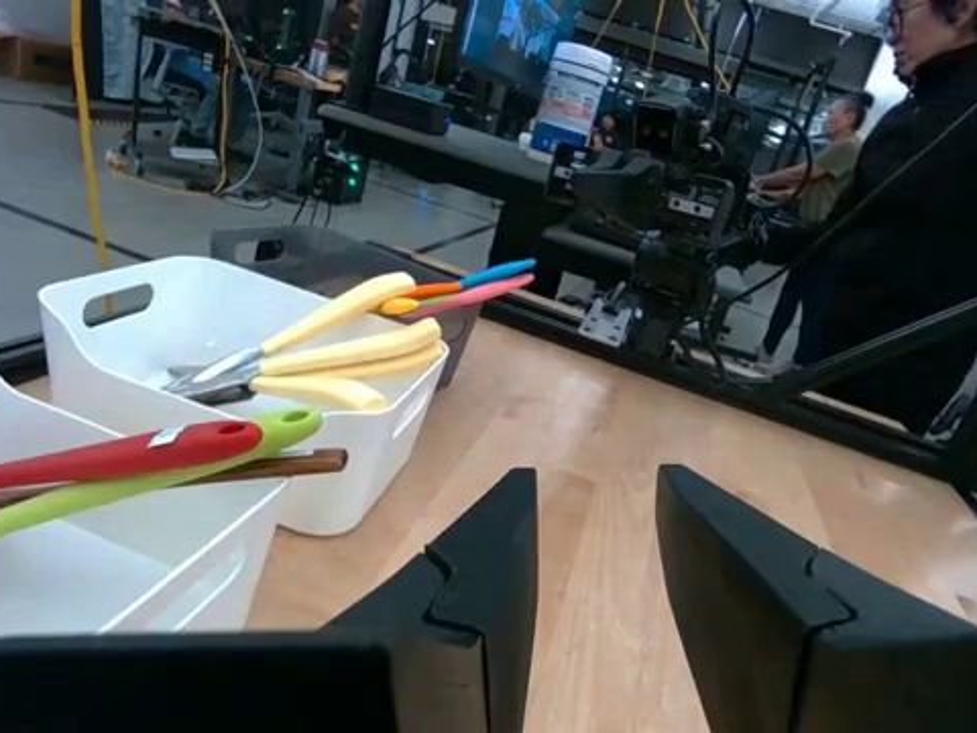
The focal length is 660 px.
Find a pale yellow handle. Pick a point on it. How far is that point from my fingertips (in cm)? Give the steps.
Where the fingertips would meet: at (591, 488), depth ≈ 11.0 cm
Pale yellow handle: at (395, 284), depth ≈ 43.8 cm
Forward = object depth - fingertip depth = 43.8 - 11.0 = 32.8 cm
Right of the fingertips ≈ -9.9 cm
Down from the fingertips ≈ -7.8 cm
Distance = sqrt(forward^2 + right^2 + down^2) = sqrt(32.8^2 + (-9.9)^2 + (-7.8)^2) = 35.1 cm
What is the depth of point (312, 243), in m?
0.602
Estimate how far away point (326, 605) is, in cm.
30.3
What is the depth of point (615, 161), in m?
0.554
